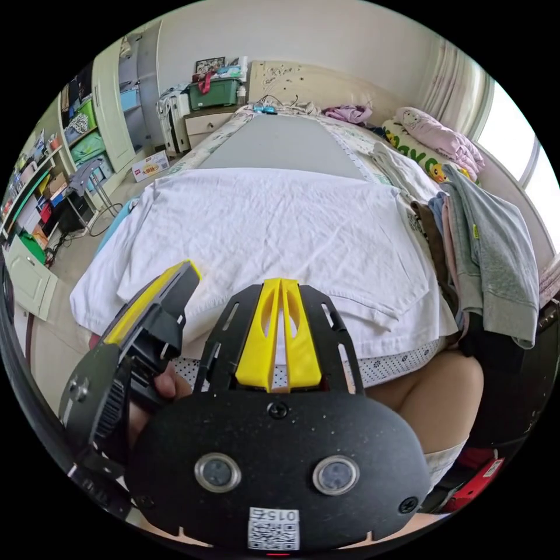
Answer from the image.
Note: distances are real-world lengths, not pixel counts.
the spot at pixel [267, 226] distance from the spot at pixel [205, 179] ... 22.1 centimetres.
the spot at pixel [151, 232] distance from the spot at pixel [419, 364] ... 56.1 centimetres.
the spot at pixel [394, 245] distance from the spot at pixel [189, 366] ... 40.8 centimetres.
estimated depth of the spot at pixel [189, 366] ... 17.9 centimetres.
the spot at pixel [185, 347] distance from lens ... 17.5 centimetres.
